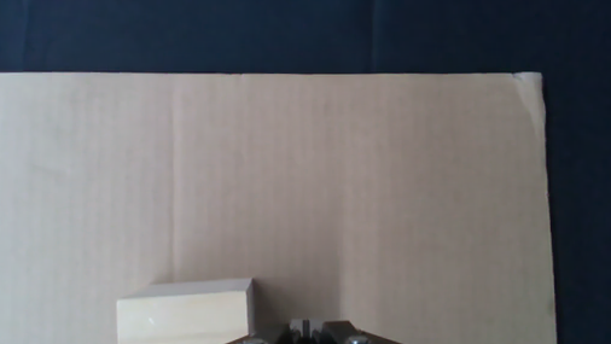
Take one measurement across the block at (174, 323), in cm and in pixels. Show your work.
Actual size ≈ 6.2 cm
Endpoints: (117, 327), (252, 318)
Size in the image = √((252 - 117)² + (327 - 318)²) = 135 px
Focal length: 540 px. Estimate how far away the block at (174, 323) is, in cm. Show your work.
Depth = focal length · actual size / size in the image = 540 · 6.2 / 135 = 24.8 cm
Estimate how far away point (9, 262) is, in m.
0.31
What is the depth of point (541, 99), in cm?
34.1
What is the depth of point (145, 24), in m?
0.33
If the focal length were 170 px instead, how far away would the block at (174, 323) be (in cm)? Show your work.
Depth = focal length · actual size / size in the image = 170 · 6.2 / 135 = 7.8 cm
